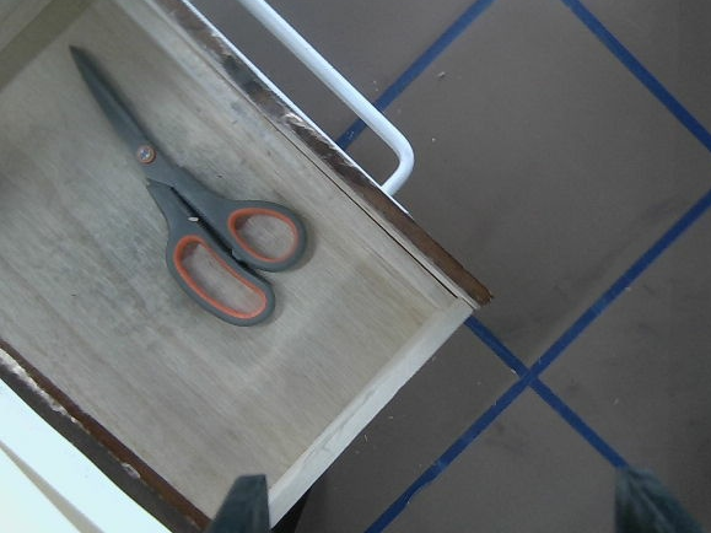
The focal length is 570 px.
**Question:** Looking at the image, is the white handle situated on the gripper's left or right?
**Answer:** left

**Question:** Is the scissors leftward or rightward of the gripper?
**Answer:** left

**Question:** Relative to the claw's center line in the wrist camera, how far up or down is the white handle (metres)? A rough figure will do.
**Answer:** up: 0.13m

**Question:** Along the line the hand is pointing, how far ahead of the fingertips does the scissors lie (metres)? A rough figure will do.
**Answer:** 0.18m

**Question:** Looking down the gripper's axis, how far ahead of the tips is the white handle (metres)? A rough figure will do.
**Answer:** 0.18m

